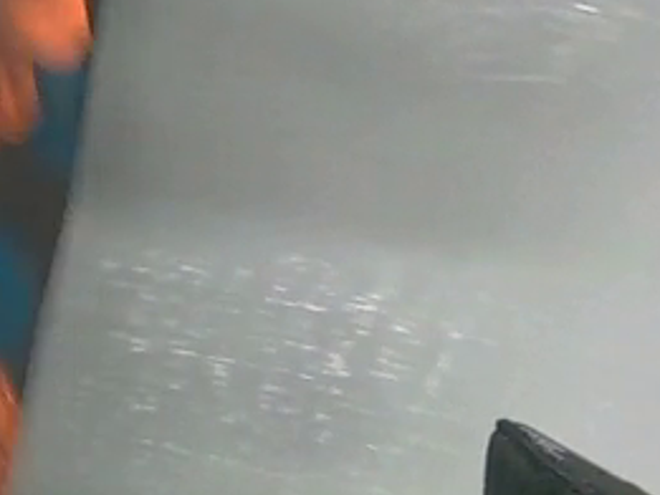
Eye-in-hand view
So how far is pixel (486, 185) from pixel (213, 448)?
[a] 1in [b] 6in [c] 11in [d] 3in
[d] 3in
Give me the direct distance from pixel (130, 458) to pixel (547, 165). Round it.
4in
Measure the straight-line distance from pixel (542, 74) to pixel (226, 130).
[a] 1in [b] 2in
[b] 2in
